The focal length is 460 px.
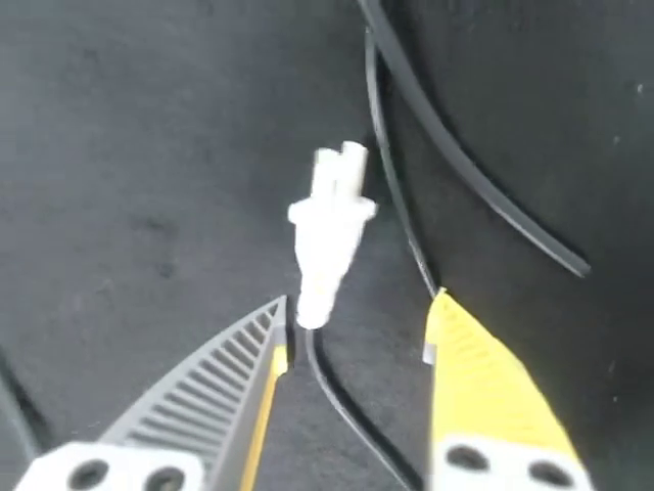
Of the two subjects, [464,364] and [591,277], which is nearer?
[464,364]

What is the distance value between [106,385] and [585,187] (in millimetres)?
163

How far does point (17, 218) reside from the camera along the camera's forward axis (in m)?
0.147

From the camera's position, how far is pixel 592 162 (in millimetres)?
126

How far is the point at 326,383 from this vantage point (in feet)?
0.497

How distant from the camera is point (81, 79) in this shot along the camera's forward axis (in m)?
0.133

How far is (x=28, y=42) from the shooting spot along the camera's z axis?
13.2cm

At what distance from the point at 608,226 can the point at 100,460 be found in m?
0.134

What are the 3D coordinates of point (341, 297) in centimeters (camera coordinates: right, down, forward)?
(0.8, 1.8, 14.4)

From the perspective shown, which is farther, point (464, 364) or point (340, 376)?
point (340, 376)

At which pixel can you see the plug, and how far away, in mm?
[329,226], 126 mm

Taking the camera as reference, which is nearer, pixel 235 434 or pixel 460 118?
pixel 235 434

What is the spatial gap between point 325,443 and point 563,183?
0.362 feet

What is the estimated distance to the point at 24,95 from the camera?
13.6 centimetres

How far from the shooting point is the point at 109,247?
0.482 feet

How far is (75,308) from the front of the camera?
0.506 ft

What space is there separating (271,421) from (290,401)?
0.011m

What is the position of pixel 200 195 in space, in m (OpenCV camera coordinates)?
(-0.035, -0.013, 0.139)
